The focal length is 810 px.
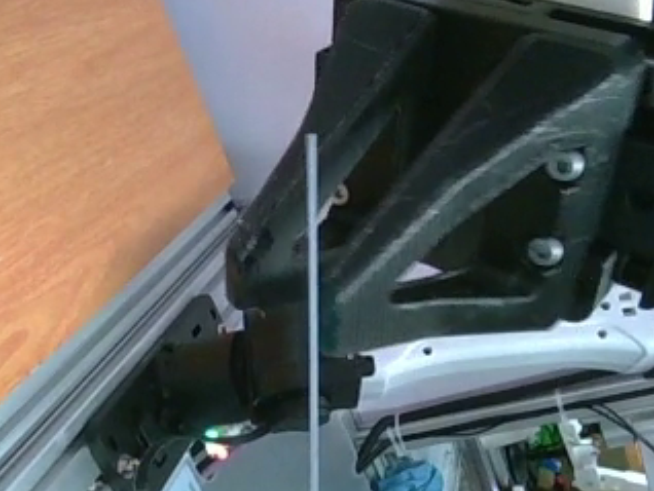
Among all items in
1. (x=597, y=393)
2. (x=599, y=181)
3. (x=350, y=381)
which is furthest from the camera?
(x=597, y=393)

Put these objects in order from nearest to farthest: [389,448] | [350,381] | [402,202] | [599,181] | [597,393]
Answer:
[402,202]
[599,181]
[350,381]
[597,393]
[389,448]

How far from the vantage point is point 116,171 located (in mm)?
587

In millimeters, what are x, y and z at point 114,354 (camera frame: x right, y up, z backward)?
(-141, -73, -527)

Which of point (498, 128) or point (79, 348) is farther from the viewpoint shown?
point (79, 348)

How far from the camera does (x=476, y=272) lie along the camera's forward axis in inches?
7.19

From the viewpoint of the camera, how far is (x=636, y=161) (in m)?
0.183

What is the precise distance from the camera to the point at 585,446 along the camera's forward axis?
4.440 ft

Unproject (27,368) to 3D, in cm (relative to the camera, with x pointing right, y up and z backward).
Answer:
(-16.9, -7.0, -44.7)

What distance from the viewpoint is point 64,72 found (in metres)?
0.558

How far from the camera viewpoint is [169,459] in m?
0.526

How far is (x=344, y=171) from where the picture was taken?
16.9 centimetres

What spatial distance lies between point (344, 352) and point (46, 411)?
35.7 cm

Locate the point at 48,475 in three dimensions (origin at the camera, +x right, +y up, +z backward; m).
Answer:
(-0.157, -0.130, -0.440)

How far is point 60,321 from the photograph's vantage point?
1.591 ft

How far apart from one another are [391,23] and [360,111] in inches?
1.06

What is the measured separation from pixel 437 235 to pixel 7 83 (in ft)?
1.388

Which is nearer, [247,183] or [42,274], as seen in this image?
[42,274]

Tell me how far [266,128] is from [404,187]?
2.166 feet

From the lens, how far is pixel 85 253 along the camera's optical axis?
52.6 centimetres

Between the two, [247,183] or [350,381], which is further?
[247,183]

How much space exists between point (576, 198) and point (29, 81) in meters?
0.434
